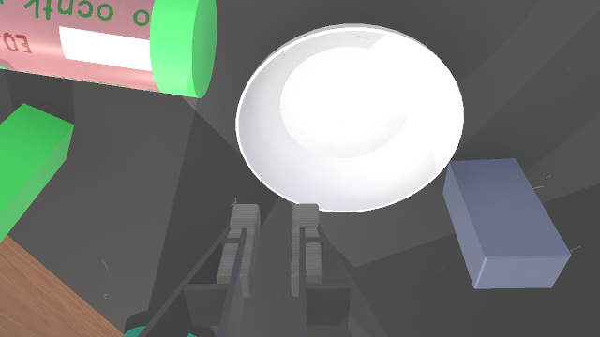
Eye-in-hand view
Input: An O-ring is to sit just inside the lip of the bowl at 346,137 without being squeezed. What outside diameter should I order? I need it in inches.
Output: 3.9
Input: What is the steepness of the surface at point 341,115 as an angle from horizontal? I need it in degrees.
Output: 0
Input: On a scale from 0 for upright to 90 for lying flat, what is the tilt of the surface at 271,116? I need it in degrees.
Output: 52
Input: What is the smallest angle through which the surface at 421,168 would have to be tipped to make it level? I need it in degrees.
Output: 65
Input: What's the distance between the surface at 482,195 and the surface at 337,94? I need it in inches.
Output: 3.7
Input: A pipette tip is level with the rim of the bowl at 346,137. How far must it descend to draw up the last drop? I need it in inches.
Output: 1.0
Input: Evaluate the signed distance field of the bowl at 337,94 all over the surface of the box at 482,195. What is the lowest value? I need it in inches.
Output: 0.9
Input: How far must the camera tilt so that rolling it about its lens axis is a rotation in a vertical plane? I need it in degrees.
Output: 48
